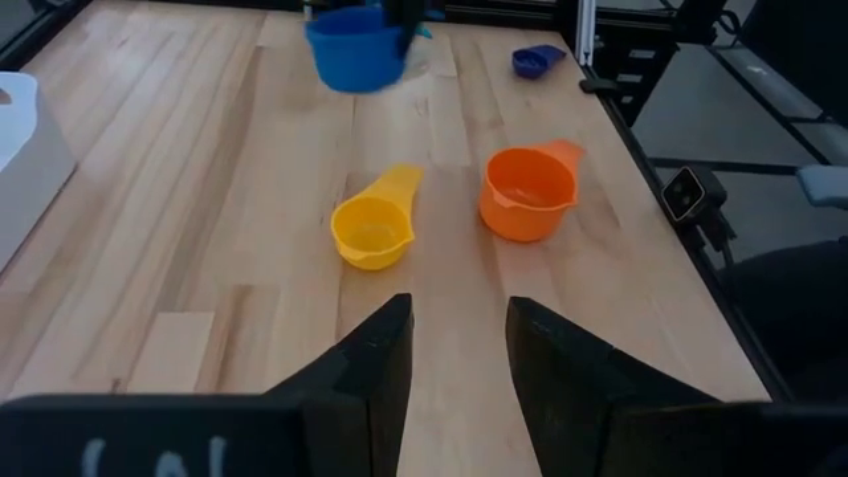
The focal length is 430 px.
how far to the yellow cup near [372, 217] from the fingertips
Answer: About 28.4 cm.
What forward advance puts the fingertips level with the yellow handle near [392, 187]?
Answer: About 28.7 cm.
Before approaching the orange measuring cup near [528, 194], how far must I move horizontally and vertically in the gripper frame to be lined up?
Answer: 9.2 cm right / 4.8 cm down.
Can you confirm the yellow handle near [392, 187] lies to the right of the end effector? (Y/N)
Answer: N.
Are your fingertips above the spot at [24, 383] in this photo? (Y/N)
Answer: Y.
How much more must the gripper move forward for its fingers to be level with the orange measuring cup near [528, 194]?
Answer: About 33.3 cm.
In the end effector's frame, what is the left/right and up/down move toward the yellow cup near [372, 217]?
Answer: 6.0 cm left / 5.6 cm down.
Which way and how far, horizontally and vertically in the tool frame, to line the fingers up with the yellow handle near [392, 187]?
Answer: 4.2 cm left / 3.1 cm down.
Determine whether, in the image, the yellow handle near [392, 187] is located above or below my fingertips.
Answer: Above.
